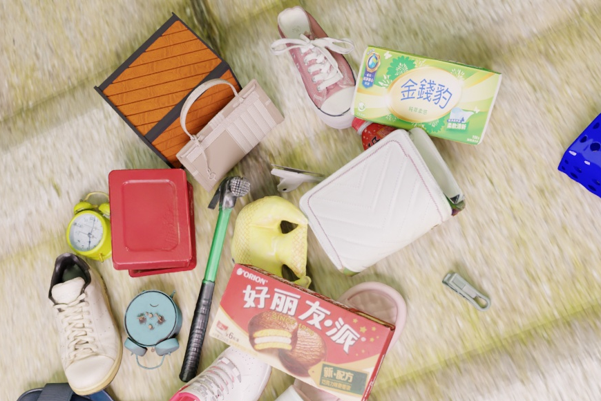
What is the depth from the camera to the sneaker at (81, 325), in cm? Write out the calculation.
Edge pixels: (63, 253), (102, 389)
Physical size across the view ≈ 21.7 cm
Apparent size = √((102 − 63)² + (389 − 253)²) = 141 px
Focal length ≈ 630 px
Depth = focal length × physical size / apparent size = 630 × 21.7 / 141 = 97.0 cm
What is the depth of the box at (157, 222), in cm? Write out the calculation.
Edge pixels: (152, 169), (152, 275)
Physical size across the view ≈ 16.7 cm
Apparent size = 275 − 169 = 106 px
Depth = focal length × physical size / apparent size = 630 × 16.7 / 106 = 99.3 cm
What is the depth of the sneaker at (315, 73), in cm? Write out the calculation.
Edge pixels: (278, 14), (353, 118)
Physical size across the view ≈ 20.5 cm
Apparent size = √((353 − 278)² + (118 − 14)²) = 128 px
Depth = focal length × physical size / apparent size = 630 × 20.5 / 128 = 100.9 cm
